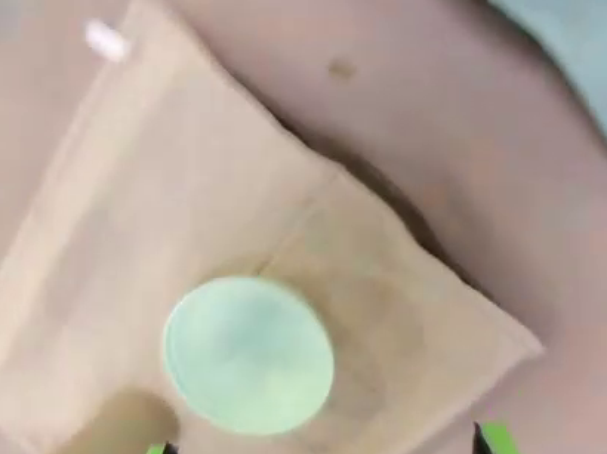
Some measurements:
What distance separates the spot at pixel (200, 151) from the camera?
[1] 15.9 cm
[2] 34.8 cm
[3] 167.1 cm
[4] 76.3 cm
2
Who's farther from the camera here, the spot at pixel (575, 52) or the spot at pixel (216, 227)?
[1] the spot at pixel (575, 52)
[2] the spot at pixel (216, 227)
2
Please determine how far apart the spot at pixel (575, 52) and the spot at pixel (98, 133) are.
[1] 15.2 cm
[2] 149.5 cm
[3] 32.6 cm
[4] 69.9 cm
3
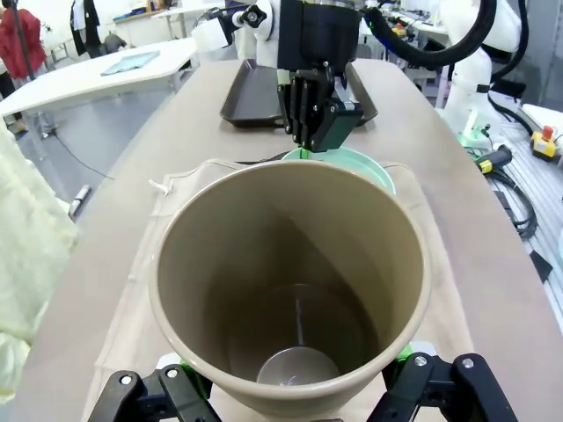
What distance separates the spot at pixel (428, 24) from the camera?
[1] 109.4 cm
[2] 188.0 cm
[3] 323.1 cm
2
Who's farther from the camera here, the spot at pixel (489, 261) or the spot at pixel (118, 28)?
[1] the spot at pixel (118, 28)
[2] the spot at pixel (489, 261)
1
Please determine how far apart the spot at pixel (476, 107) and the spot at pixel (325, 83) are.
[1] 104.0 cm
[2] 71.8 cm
2
